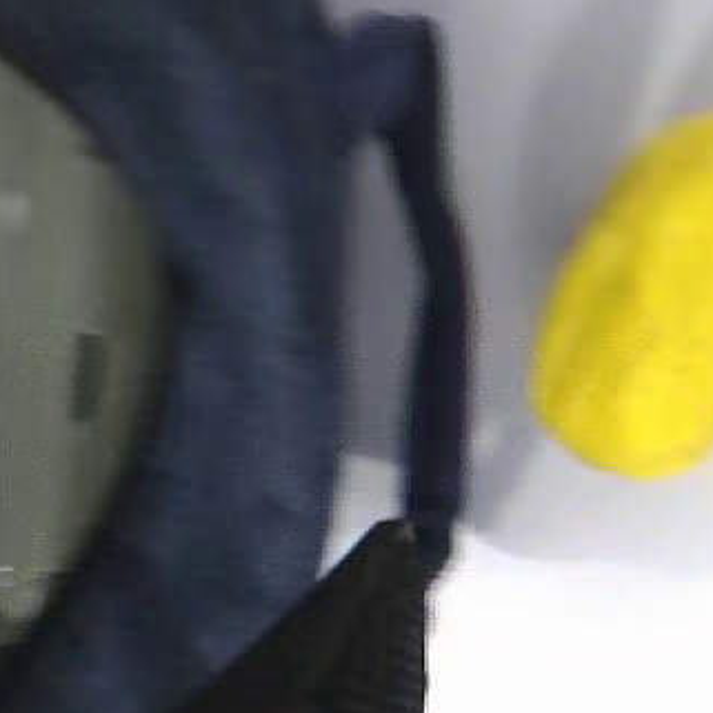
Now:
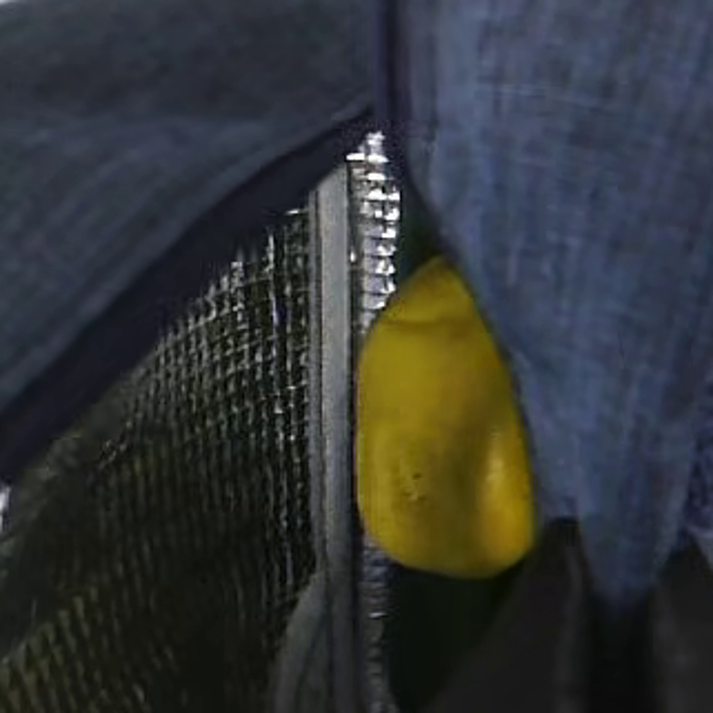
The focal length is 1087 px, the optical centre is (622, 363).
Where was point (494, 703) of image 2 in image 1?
on the gripper
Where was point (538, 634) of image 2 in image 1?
on the gripper
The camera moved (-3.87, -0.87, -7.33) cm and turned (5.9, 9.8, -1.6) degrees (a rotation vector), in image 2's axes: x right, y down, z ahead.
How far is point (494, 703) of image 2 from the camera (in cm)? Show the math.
Same point in image 1: it moves with the camera, so can't triangulate
Depth ~ 8.3 cm
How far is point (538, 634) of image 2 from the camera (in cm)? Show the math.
Same point in image 1: it moves with the camera, so can't triangulate
Depth ~ 9.3 cm
